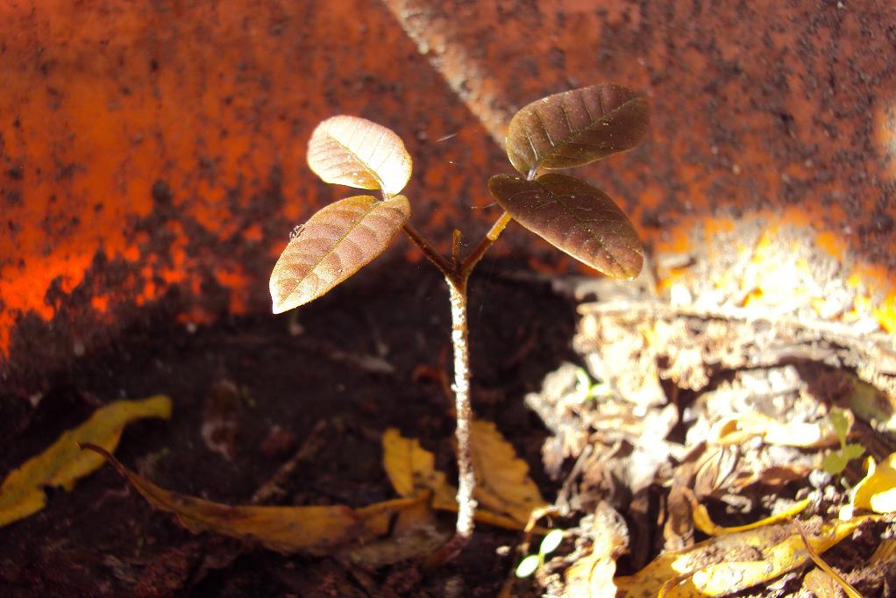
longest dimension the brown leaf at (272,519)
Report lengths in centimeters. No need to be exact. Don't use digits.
eight centimetres
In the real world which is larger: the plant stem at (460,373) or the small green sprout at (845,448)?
the plant stem
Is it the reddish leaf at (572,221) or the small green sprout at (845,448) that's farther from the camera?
the small green sprout
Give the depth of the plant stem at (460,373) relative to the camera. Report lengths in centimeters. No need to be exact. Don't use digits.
twenty-six centimetres
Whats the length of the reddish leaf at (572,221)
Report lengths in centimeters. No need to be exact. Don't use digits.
three centimetres
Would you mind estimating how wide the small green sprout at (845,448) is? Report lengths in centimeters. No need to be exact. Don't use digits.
one centimetre
